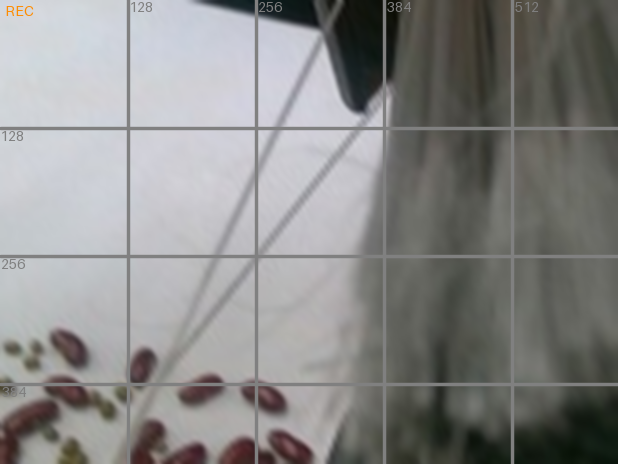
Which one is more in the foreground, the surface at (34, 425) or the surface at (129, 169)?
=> The surface at (34, 425)
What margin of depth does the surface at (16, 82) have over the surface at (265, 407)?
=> 17.3 centimetres
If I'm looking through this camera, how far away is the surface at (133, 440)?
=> 25.3 centimetres
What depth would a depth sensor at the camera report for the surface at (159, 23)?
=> 51.1 centimetres
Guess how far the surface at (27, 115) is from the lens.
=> 41.3 centimetres
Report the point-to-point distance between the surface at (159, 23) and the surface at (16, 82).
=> 10.5 centimetres
